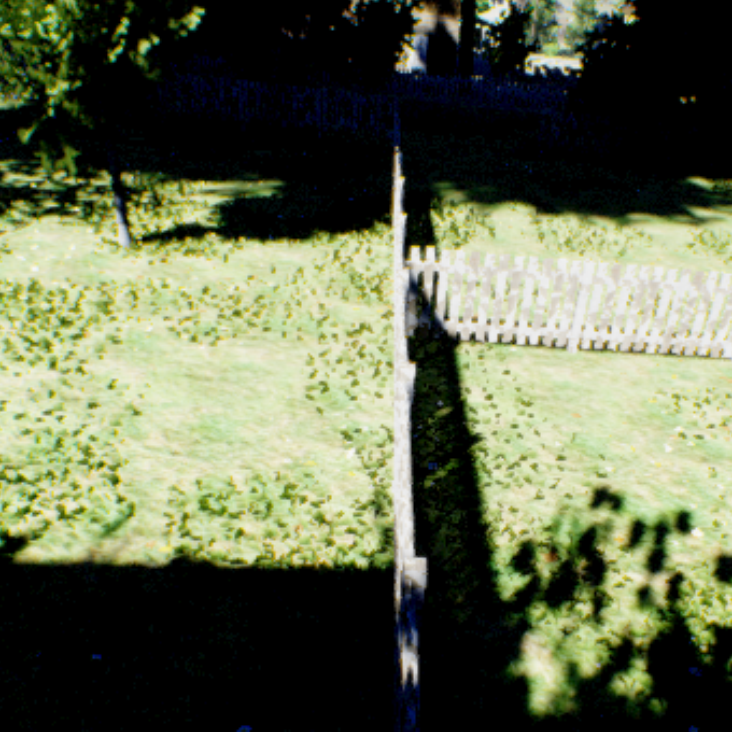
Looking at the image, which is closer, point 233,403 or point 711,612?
point 711,612

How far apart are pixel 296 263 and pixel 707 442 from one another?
747 cm

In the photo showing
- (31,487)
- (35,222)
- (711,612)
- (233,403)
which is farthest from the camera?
(35,222)

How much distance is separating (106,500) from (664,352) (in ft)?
24.4

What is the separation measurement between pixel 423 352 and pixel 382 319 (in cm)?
117

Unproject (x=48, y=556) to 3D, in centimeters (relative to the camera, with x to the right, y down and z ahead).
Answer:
(-245, 152, 566)

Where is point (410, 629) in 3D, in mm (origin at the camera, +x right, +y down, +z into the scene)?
(228, 1346, 3375)

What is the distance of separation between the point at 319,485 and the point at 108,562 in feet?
6.24

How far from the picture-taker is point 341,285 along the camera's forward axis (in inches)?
454

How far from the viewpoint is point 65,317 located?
9.61 m

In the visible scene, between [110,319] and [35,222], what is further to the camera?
[35,222]

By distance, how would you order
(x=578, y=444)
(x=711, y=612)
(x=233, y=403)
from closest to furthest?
(x=711, y=612), (x=578, y=444), (x=233, y=403)

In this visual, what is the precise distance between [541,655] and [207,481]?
11.4 ft

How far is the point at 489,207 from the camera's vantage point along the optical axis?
1697 cm

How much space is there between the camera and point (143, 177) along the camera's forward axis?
59.7 ft

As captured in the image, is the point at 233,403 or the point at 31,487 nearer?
the point at 31,487

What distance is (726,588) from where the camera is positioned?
17.6 ft

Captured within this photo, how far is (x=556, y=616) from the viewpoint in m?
5.04

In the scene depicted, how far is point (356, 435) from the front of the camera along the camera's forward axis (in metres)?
7.41

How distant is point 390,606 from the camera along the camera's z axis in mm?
5181

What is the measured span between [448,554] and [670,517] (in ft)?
7.56

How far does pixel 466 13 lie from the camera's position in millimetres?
38633

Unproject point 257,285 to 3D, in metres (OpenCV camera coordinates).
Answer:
(-1.61, -1.19, 11.30)
